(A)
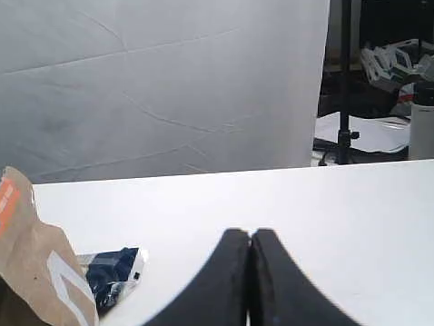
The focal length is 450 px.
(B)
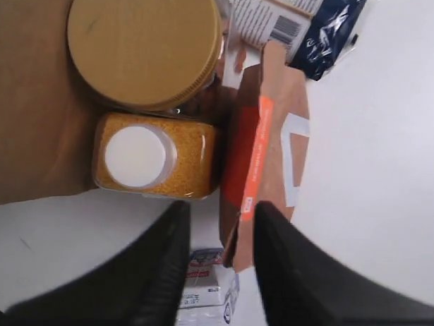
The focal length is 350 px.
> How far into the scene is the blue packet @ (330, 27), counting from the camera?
31.4 centimeters
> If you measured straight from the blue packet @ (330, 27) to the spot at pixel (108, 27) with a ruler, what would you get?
20.4 centimeters
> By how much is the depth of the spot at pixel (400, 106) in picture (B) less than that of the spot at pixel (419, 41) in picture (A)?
286.1 centimeters
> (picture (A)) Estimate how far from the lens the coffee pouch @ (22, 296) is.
25.9 centimeters
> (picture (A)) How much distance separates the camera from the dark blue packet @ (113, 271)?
45.8 centimeters
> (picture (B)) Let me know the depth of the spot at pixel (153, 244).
8.6 centimeters
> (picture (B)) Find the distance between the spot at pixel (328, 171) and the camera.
34.4 centimeters
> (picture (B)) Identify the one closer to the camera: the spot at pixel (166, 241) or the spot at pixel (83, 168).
the spot at pixel (166, 241)
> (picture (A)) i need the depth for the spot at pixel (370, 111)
273.6 centimeters
